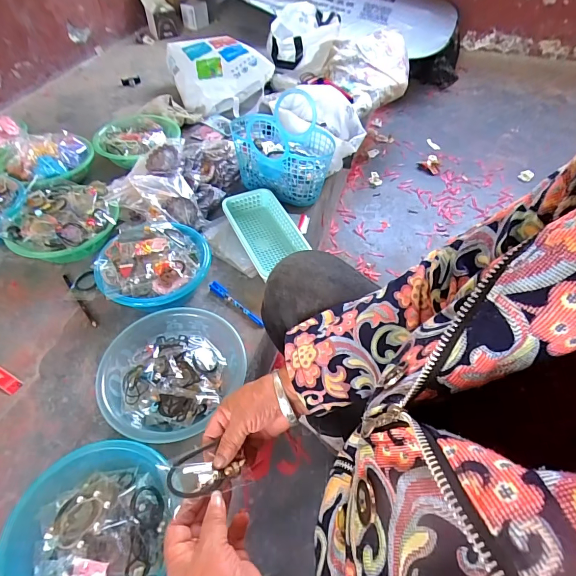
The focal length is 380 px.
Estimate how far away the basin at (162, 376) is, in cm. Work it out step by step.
Edges: (96, 373), (246, 373)
Real span ≈ 26.5 cm
Span in the image = 246 − 96 = 150 px
Depth = focal length × real span ÷ span in the image = 380 × 26.5 ÷ 150 = 67.1 cm
